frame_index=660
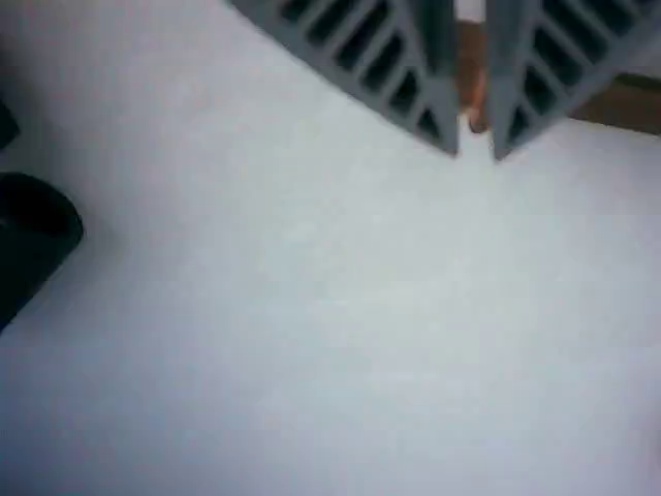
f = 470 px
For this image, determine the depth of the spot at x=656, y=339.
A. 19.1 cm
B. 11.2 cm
A
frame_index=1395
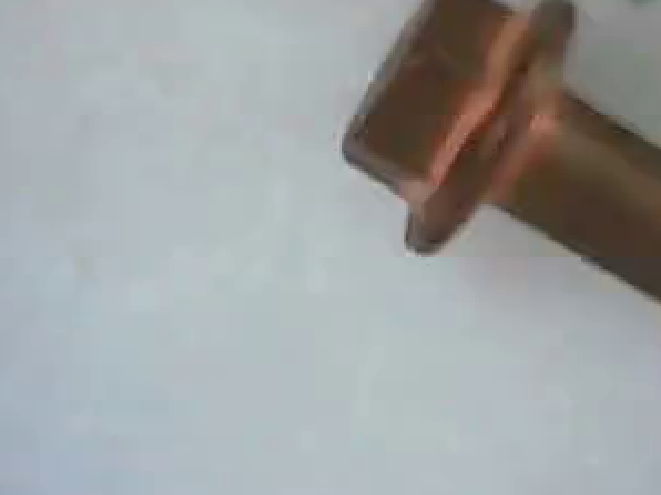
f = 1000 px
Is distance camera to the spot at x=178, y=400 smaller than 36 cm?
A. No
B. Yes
B
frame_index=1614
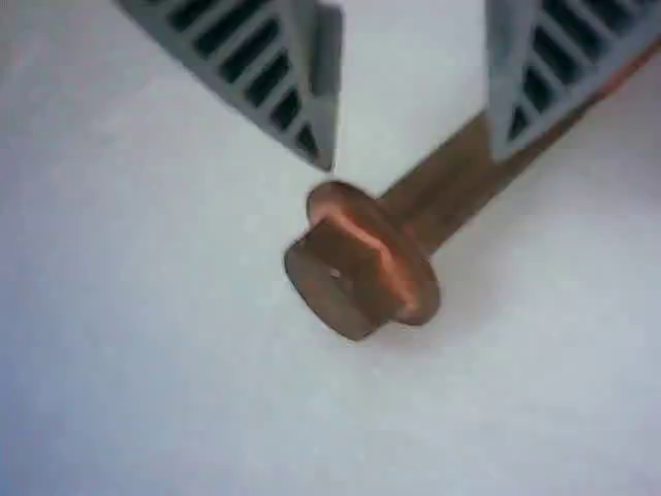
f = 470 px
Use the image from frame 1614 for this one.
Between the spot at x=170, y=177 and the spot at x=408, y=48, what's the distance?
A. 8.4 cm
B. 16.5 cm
A
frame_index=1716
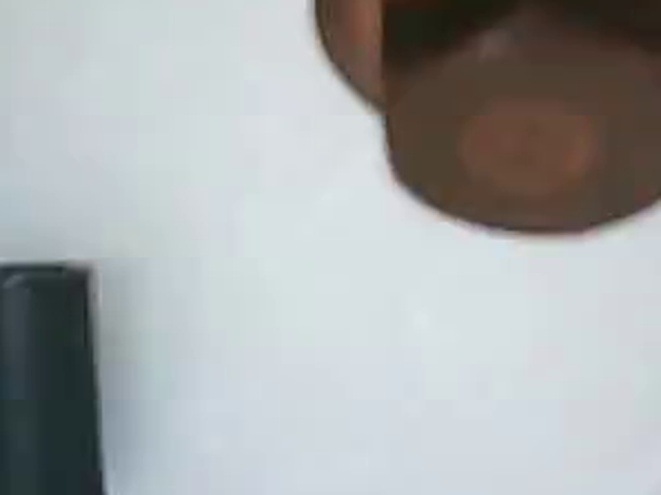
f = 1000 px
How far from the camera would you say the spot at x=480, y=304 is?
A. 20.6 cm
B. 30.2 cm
B
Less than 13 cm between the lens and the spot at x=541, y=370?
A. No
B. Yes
A
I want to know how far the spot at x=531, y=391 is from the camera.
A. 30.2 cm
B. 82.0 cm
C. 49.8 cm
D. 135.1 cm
A
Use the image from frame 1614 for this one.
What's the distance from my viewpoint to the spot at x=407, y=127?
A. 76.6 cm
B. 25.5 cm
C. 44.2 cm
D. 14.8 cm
D
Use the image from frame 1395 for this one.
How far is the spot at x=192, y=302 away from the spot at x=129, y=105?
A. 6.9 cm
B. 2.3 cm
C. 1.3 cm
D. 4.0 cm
D
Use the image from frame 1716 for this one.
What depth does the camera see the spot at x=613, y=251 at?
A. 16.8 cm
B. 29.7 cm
B
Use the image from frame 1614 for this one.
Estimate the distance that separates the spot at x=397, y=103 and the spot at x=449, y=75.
1.7 cm
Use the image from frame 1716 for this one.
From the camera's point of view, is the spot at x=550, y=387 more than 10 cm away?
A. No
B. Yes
B
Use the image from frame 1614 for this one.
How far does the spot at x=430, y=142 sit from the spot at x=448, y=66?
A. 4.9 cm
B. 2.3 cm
B
